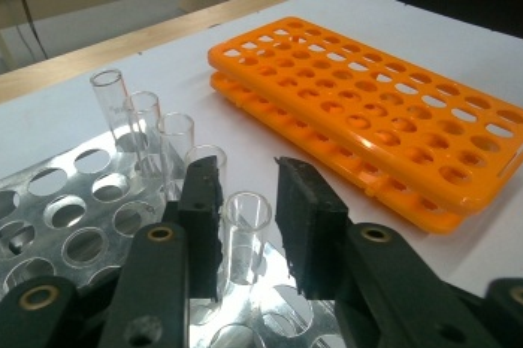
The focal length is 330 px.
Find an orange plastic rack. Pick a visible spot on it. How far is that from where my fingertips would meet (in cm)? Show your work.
Where the fingertips would meet: pixel (243, 184), depth ≈ 11.2 cm
Orange plastic rack: pixel (425, 141), depth ≈ 21.9 cm
Forward = object depth - fingertip depth = 21.9 - 11.2 = 10.7 cm
Right of the fingertips ≈ 13.3 cm
Down from the fingertips ≈ -2.8 cm
Distance = √(forward² + right² + down²) = √(10.7² + 13.3² + (-2.8)²) = 17.3 cm
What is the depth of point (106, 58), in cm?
42.8
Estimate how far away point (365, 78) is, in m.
0.266
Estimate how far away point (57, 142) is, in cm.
28.8
